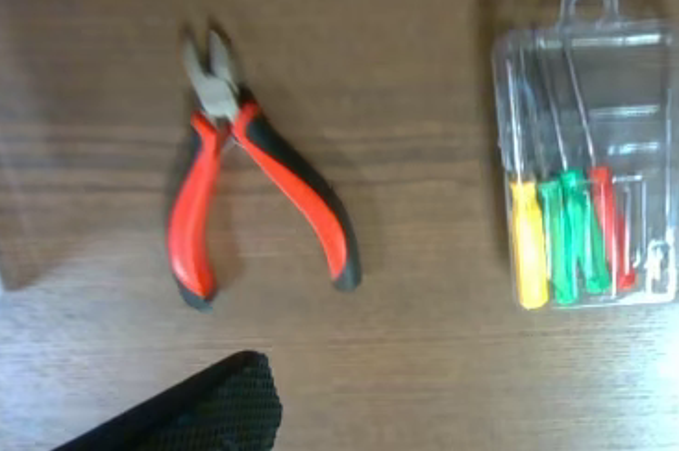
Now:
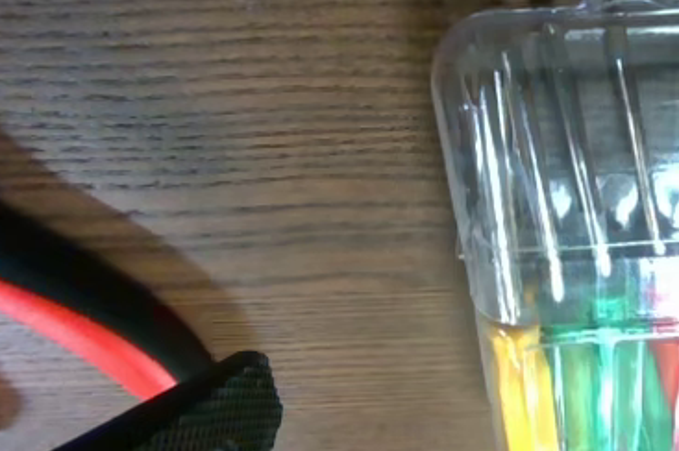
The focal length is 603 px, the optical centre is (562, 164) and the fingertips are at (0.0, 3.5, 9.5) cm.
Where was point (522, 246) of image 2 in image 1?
[527, 130]
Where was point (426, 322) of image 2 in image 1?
[474, 210]
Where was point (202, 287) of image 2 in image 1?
[360, 185]
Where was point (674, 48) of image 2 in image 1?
[593, 53]
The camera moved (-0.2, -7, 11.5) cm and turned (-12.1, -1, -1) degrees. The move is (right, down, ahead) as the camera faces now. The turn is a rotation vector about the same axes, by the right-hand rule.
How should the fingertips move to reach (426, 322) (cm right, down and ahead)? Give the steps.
In image 1: (474, 210)
Lens distortion: small
Corrected for the turn = (474, 210) rotated by (12.1, 1, 1) degrees = (485, 81)
Disparity in y = 81 - 322 = -241 px
Pixels from centre = 81 - 164 = -83 px
Depth = (focal length · move down - pixels from centre · move ahead) / disparity = (603 · (-7) - (-83) · 11.5) / (-241) = (-4221 - (-954.5)) / (-241) = -3266.5 / (-241) = 13.6 cm
Right of the camera = (x - centre x) · depth / focal length = (426 - 562) · 13.6 / 603 = -3.1 cm
Down from the camera = (y - centre y) · depth / focal length = (322 - 164) · 13.6 / 603 = 3.6 cm
From the fingertips = (right, down, depth) - fingertips = (-3.1, 3.6, 13.6) - (0.0, 3.5, 9.5) = (-3.1, 0.1, 4.1) cm
Is that point where the fingertips would close? no
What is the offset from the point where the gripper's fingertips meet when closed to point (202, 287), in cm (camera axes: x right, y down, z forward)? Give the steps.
In image 1: (360, 185)
Lens distortion: small
Corrected for the turn = (360, 185) rotated by (12.1, 1, 1) degrees = (369, 53)
Disparity in y = 53 - 287 = -234 px
Pixels from centre = 53 - 164 = -111 px
Depth = (focal length · move down - pixels from centre · move ahead) / disparity = (603 · (-7) - (-111) · 11.5) / (-234) = (-4221 - (-1276.5)) / (-234) = -2944.5 / (-234) = 12.6 cm
Right of the camera = (x - centre x) · depth / focal length = (202 - 562) · 12.6 / 603 = -7.5 cm
Down from the camera = (y - centre y) · depth / focal length = (287 - 164) · 12.6 / 603 = 2.6 cm
From the fingertips = (right, down, depth) - fingertips = (-7.5, 2.6, 12.6) - (0.0, 3.5, 9.5) = (-7.5, -0.9, 3.1) cm
Is that point where the fingertips would close? no
